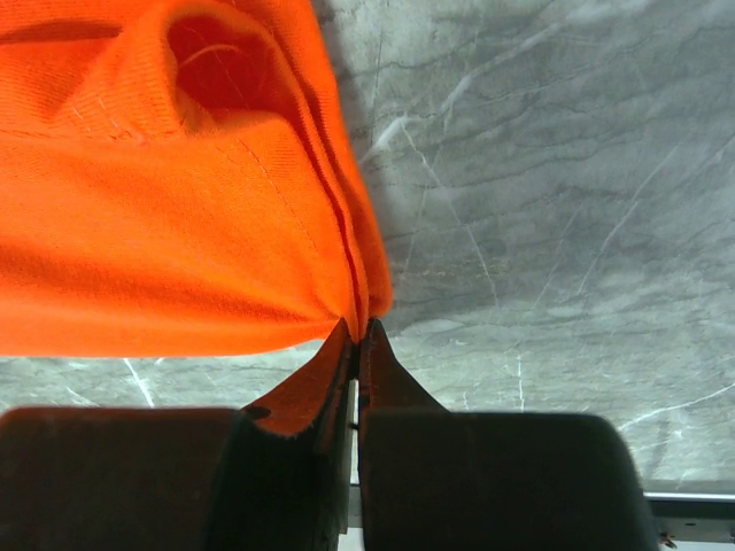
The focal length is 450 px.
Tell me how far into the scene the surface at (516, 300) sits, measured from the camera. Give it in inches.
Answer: 5.3 inches
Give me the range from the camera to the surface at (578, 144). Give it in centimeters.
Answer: 9.3 centimeters
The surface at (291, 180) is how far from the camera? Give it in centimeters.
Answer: 10.2 centimeters
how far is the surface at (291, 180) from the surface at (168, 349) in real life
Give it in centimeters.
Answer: 9.8 centimeters
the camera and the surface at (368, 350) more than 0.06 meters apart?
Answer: yes
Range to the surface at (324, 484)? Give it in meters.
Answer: 0.059 meters
